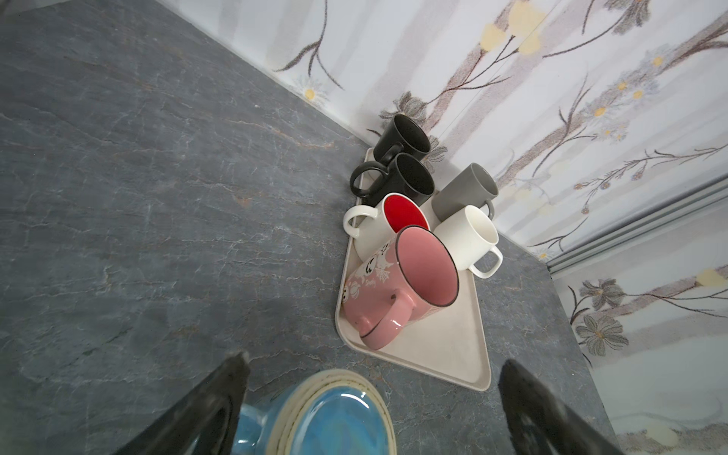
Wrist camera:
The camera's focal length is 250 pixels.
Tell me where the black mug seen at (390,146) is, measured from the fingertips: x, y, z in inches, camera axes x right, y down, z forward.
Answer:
(1.3, -6.9, 13.3)
